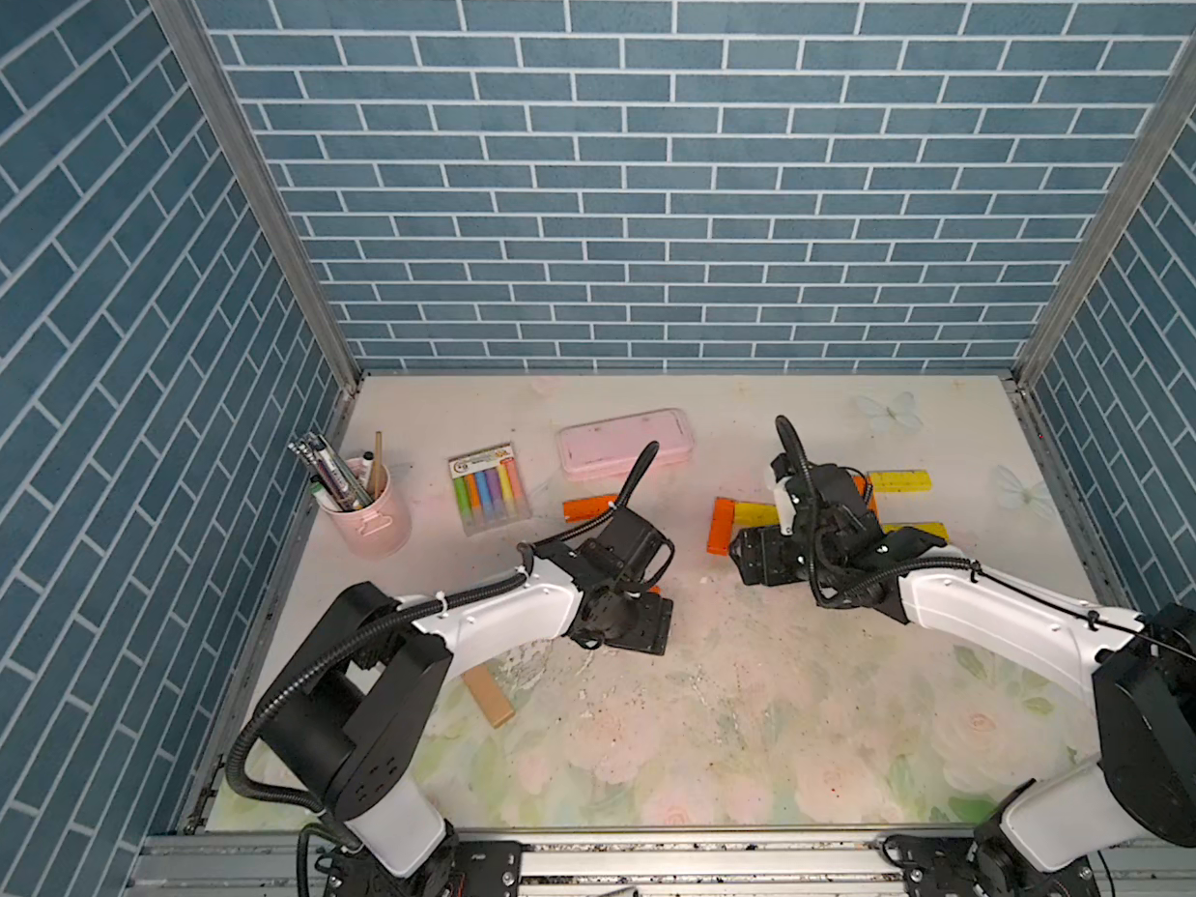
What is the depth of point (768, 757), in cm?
83.8
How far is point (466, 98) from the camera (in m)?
0.906
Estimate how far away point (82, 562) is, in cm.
69.0
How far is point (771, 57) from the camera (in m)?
0.864
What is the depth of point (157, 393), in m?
0.800
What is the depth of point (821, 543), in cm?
68.1
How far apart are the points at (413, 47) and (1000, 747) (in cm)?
109.7
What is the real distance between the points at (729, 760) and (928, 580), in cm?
38.0
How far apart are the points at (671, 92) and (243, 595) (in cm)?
87.4
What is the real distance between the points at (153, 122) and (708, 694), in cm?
92.5
